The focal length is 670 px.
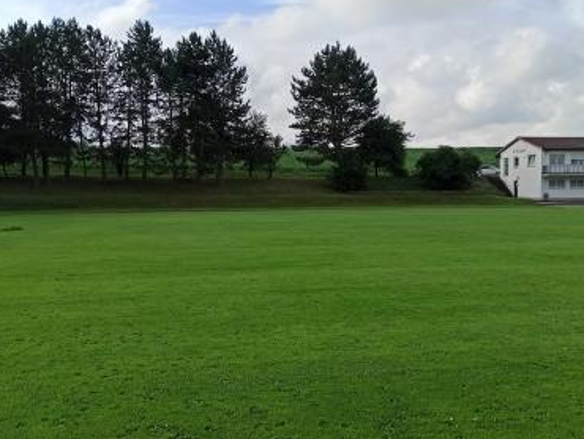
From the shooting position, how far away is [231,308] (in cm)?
1167

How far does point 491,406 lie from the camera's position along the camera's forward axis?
657cm

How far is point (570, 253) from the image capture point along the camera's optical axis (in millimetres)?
19524

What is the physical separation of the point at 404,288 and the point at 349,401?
6840mm

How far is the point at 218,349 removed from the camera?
8.92m

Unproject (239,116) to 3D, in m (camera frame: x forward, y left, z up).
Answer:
(79.22, 6.15, 12.04)

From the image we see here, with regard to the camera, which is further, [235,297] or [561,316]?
[235,297]

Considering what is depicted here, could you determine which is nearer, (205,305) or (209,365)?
(209,365)

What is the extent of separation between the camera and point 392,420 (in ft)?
20.6

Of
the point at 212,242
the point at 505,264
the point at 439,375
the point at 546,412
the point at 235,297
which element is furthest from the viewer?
the point at 212,242

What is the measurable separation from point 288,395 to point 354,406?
29.8 inches

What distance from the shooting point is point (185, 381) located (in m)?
7.59

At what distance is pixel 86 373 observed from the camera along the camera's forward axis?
7963 mm

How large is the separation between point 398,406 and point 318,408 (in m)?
0.80

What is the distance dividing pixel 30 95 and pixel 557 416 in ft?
236

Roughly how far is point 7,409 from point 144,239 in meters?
19.5

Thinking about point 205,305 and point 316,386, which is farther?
point 205,305

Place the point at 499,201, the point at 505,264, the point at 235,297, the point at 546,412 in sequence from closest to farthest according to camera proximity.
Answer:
the point at 546,412, the point at 235,297, the point at 505,264, the point at 499,201

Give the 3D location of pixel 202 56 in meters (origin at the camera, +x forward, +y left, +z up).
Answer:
(77.78, 10.16, 18.63)

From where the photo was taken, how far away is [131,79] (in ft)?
254

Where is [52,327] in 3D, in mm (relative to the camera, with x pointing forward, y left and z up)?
(10534, 3699, -1678)

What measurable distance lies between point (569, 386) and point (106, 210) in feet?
176

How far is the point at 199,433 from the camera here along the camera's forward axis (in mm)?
6059
